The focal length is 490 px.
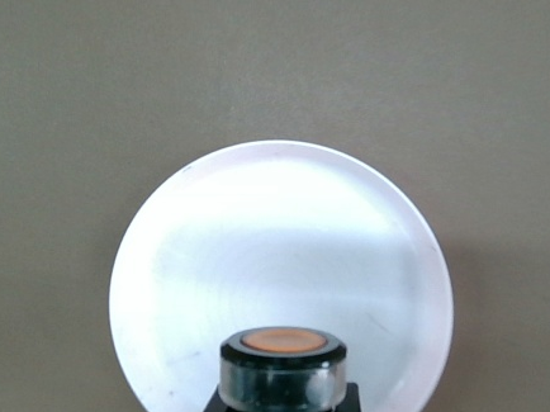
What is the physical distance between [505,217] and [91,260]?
237 mm

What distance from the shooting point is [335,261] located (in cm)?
26.8

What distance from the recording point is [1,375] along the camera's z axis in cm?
30.7

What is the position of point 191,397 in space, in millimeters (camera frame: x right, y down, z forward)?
(-48, 112, 284)

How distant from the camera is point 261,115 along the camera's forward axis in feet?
0.91

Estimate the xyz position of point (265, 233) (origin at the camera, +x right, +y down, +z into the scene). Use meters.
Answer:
(-0.005, 0.016, 0.273)

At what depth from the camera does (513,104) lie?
0.838 feet

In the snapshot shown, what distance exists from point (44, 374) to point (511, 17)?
336mm

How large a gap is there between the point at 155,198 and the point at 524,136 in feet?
0.66

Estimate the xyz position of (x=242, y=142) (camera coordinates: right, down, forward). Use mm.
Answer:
(-17, -35, 278)

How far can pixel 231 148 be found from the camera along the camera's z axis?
260 millimetres

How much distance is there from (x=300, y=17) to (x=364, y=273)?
14.3 centimetres

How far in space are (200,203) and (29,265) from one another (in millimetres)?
114

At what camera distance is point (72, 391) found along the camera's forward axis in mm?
301

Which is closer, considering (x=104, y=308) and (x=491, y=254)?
(x=491, y=254)

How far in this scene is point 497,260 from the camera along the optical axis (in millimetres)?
260

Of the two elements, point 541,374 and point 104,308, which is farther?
point 104,308

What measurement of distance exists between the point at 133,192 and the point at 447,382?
8.28 inches

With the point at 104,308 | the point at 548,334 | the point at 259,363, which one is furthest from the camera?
the point at 104,308

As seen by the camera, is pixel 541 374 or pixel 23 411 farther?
pixel 23 411

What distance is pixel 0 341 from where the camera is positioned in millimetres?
306

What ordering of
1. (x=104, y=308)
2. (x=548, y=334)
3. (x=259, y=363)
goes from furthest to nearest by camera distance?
(x=104, y=308) > (x=548, y=334) > (x=259, y=363)

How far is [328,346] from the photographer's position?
144 mm
